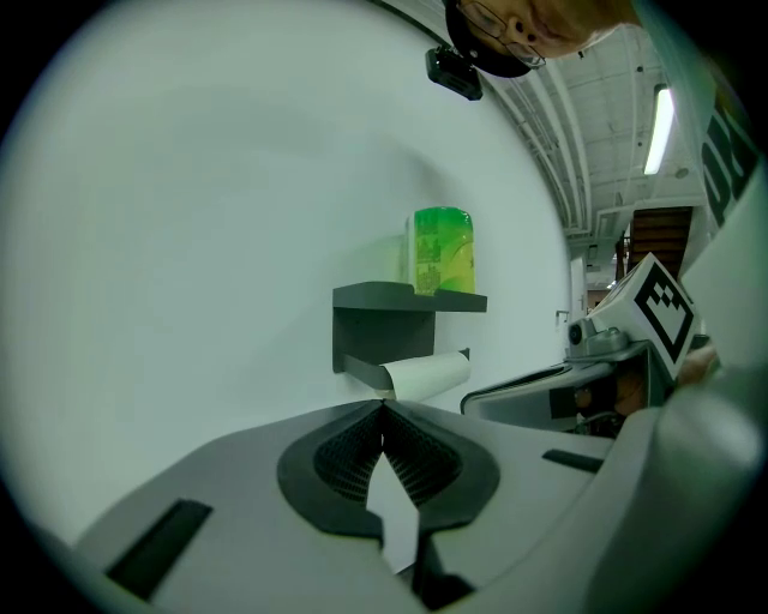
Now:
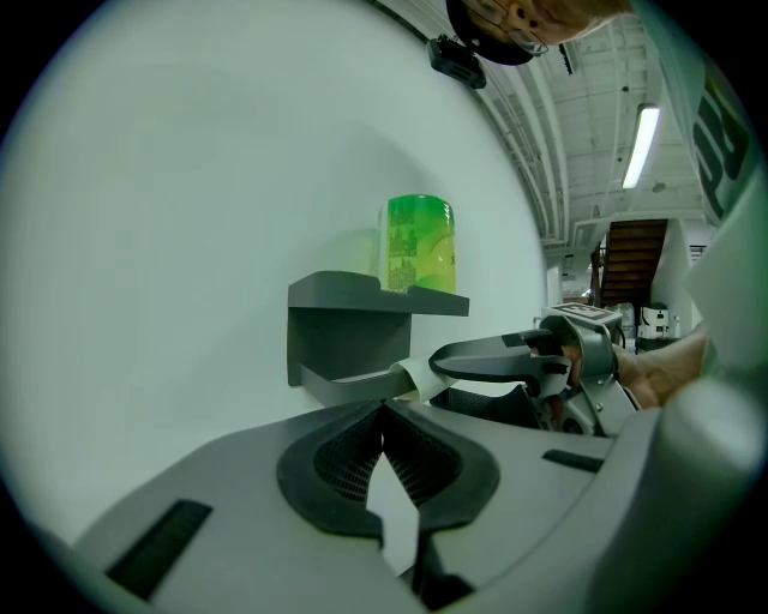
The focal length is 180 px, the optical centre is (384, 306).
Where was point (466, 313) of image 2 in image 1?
[484, 310]
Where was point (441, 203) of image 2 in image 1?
[461, 213]
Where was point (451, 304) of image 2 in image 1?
[471, 302]
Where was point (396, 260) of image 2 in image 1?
[423, 266]
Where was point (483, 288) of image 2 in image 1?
[502, 284]
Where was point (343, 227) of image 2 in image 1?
[375, 235]
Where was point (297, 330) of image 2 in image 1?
[340, 325]
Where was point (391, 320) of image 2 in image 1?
[419, 316]
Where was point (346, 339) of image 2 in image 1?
[380, 333]
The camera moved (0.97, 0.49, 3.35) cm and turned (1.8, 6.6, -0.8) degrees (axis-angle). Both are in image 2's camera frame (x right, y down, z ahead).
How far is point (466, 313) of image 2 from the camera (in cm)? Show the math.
Match in image 1: (484, 310)
Lens distortion: small
Without the rotation = (484, 310) rotated by (-1.8, -6.6, 0.8) degrees = (458, 316)
Shift in x = 458 - 466 = -8 px, too small to triangulate
Estimated depth: about 18.6 cm
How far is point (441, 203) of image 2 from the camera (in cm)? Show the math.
Match in image 1: (461, 213)
Lens distortion: too large to triangulate
Estimated depth: about 16.6 cm
